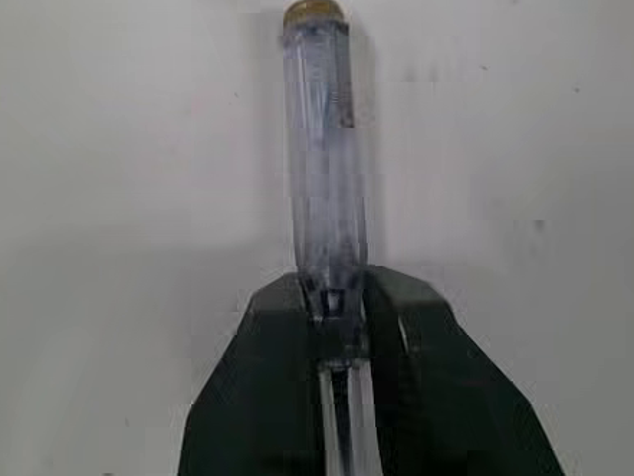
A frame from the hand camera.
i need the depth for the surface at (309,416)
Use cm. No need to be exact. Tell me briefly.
From the viewpoint of this photo, the surface at (309,416) is 6 centimetres away.
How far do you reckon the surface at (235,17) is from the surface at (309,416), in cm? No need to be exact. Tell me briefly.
The surface at (309,416) lies at a distance from the surface at (235,17) of about 8 centimetres.
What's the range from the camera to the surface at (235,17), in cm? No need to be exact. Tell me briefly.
In camera coordinates, the surface at (235,17) has a depth of 11 centimetres.
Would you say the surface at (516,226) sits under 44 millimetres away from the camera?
no
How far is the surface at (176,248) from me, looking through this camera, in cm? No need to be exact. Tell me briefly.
Relative to the camera, the surface at (176,248) sits at a depth of 10 centimetres.
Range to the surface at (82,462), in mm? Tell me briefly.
Measured from the camera, the surface at (82,462) is 96 millimetres away.
